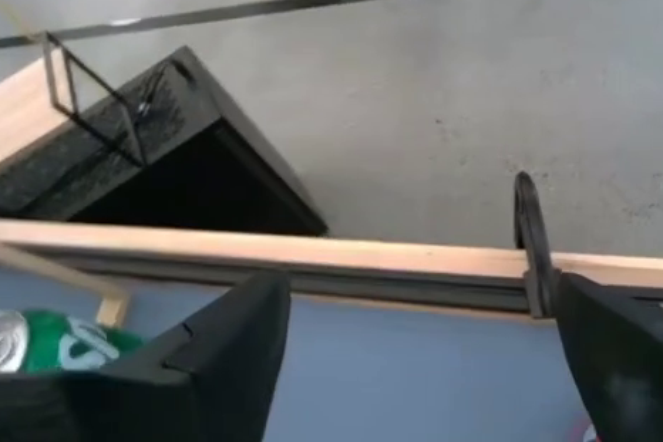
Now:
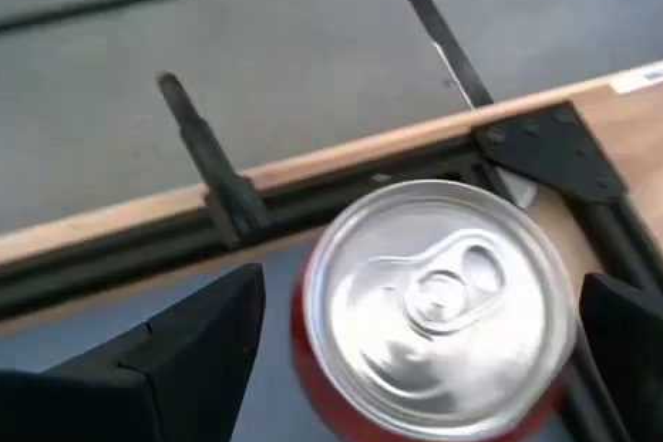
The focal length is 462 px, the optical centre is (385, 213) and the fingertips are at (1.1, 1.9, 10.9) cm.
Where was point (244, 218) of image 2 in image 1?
[550, 300]
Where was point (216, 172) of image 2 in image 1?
[539, 251]
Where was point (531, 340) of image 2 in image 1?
out of view
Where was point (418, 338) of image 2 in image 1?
out of view
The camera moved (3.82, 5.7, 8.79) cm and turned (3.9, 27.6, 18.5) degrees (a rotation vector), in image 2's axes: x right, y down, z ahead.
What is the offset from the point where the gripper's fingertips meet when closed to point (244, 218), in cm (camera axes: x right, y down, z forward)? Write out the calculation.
Match in image 1: (550, 300)
Lens distortion: small
Without the rotation = (550, 300) rotated by (-3.9, -27.6, -18.5) degrees = (348, 307)
Shift in x = 348 - 244 = 104 px
Pixels from centre = 348 - 385 = -37 px
Depth = (focal length * move right - pixels from centre * move ahead) / shift = (462 * 3.82 - (-37) * 8.79) / 104 = (1764.84 - (-325.23)) / 104 = 2090.07 / 104 = 20.1 cm
Right of the camera = (x - centre x) * depth / focal length = (244 - 385) * 20.1 / 462 = -6.1 cm
Down from the camera = (y - centre y) * depth / focal length = (218 - 213) * 20.1 / 462 = 0.2 cm
Offset = (right, down, depth) - fingertips = (-6.1, 0.2, 20.1) - (1.1, 1.9, 10.9) = (-7.2, -1.7, 9.2) cm
Is that point where the fingertips would close? no
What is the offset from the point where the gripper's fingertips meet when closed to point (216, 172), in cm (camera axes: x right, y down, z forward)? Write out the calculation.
Match in image 1: (539, 251)
Lens distortion: small
Without the rotation = (539, 251) rotated by (-3.9, -27.6, -18.5) degrees = (323, 267)
Shift in x = 323 - 216 = 107 px
Pixels from centre = 323 - 385 = -62 px
Depth = (focal length * move right - pixels from centre * move ahead) / shift = (462 * 3.82 - (-62) * 8.79) / 107 = (1764.84 - (-544.98)) / 107 = 2309.82 / 107 = 21.6 cm
Right of the camera = (x - centre x) * depth / focal length = (216 - 385) * 21.6 / 462 = -7.9 cm
Down from the camera = (y - centre y) * depth / focal length = (172 - 213) * 21.6 / 462 = -1.9 cm
Offset = (right, down, depth) - fingertips = (-7.9, -1.9, 21.6) - (1.1, 1.9, 10.9) = (-9.0, -3.8, 10.7) cm
Is that point where the fingertips would close? no
